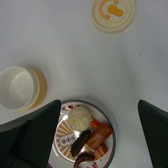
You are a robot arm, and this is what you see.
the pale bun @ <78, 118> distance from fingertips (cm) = 17
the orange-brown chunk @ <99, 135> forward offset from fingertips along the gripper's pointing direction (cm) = 3
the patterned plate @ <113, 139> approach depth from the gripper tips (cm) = 3
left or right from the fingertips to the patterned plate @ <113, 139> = right
